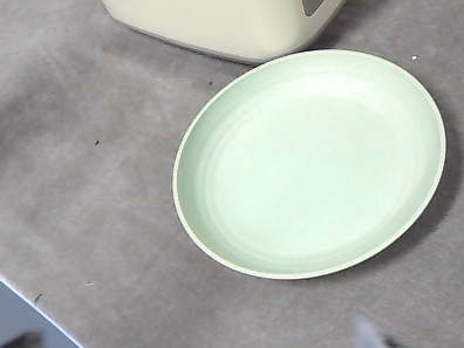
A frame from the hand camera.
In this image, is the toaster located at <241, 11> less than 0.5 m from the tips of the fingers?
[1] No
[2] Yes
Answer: [2] Yes
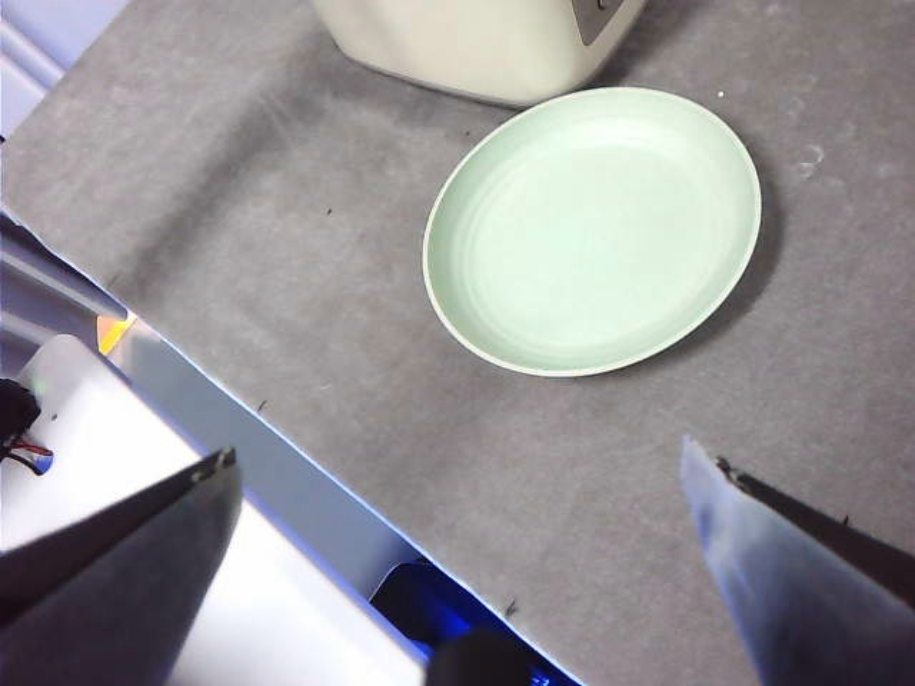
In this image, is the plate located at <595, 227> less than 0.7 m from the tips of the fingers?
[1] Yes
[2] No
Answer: [1] Yes
